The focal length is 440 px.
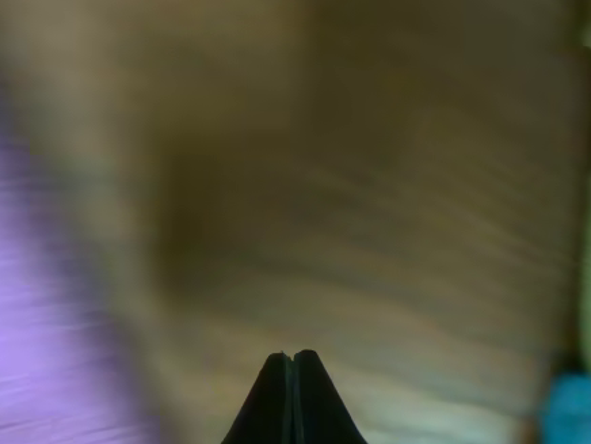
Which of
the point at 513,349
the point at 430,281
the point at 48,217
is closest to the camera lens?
the point at 48,217

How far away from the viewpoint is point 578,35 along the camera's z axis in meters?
0.148

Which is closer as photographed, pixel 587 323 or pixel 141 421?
pixel 141 421

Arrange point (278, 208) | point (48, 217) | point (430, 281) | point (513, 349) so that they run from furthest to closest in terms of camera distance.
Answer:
point (513, 349)
point (430, 281)
point (278, 208)
point (48, 217)

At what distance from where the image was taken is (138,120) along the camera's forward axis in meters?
0.103

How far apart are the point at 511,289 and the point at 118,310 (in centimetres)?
13.9

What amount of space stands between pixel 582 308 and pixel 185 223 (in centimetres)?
17.1

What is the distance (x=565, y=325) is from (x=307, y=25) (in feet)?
0.535

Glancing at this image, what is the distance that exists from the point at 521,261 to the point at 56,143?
0.518ft

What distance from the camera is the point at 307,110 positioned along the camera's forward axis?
11.9cm

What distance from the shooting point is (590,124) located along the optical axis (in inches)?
6.35

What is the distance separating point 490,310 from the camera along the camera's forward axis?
166 millimetres

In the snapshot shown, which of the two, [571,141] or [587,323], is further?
[587,323]

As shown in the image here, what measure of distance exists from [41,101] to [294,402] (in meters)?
0.082

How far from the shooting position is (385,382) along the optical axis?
155mm

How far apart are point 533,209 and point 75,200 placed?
151 mm

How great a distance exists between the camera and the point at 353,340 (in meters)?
0.144

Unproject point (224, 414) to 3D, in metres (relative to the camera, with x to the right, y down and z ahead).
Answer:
(-0.022, 0.059, 0.133)

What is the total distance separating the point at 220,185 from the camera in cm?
11.5

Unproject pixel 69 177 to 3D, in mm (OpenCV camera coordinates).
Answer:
(-52, -10, 100)

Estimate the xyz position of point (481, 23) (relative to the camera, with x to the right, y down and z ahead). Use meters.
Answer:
(0.056, -0.060, 0.133)

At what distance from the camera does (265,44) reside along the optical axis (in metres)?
0.110

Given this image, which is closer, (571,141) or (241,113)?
(241,113)
